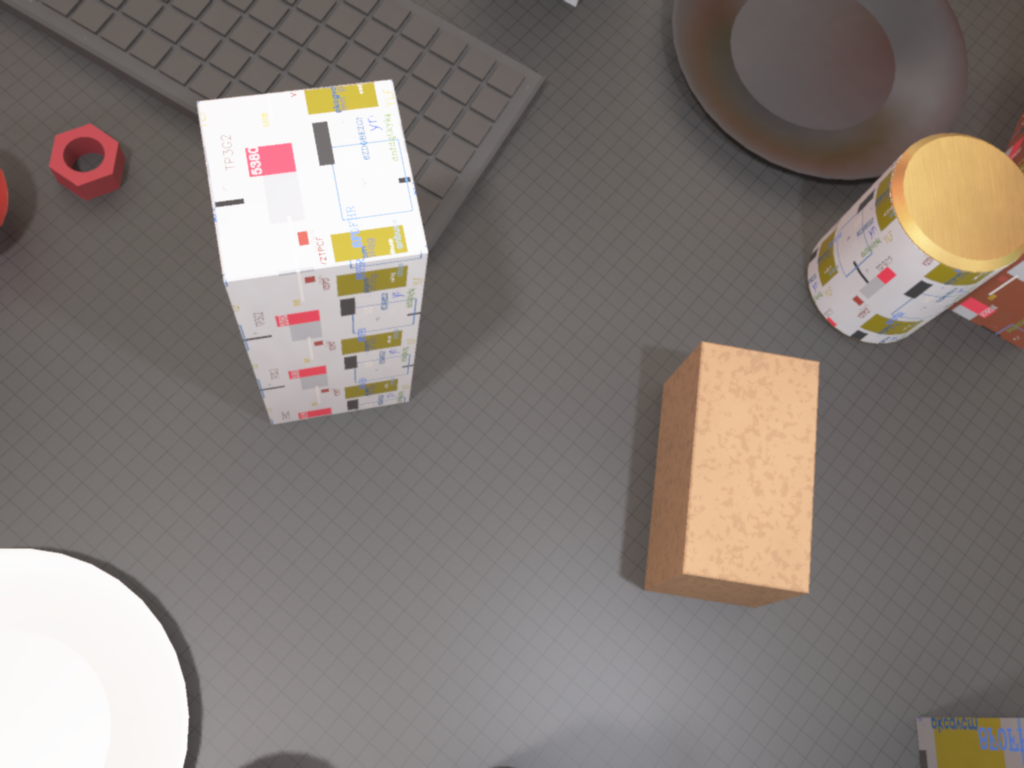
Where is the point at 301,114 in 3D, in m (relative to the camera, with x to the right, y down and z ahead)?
(-0.076, -0.098, 0.382)

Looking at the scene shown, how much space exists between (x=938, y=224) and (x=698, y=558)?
0.195 m

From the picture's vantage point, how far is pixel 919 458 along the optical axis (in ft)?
1.901

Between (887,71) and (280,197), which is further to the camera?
(887,71)

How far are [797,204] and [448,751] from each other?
0.362m

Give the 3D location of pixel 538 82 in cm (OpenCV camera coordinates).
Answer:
(1.5, -17.3, 60.4)

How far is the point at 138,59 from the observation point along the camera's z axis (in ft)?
1.883

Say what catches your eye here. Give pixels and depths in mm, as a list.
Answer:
- can (920, 238): 495 mm

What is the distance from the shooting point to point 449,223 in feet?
1.888

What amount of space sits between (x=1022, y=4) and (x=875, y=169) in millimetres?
186

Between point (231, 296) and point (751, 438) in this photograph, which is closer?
point (231, 296)

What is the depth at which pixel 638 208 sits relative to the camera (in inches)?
23.75

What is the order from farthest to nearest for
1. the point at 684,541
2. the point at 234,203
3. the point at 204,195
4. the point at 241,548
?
the point at 204,195 > the point at 241,548 > the point at 684,541 > the point at 234,203

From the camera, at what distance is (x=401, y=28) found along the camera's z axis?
1.975 feet

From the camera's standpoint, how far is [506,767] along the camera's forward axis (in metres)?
0.494

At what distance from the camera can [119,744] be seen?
1.572 feet

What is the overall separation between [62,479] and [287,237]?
0.752 ft

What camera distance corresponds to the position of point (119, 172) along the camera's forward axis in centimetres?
56.2
